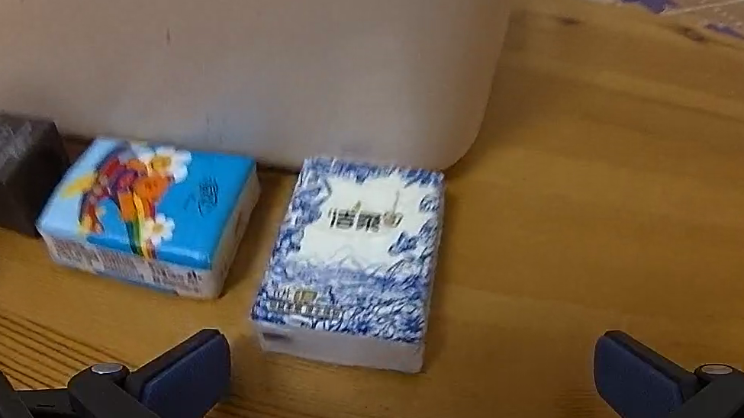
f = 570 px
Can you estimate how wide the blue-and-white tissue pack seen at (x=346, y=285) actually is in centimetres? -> 4.6 centimetres
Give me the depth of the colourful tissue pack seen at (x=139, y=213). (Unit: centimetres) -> 16.1 centimetres
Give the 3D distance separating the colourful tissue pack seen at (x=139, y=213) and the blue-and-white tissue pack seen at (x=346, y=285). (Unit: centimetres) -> 7.1 centimetres
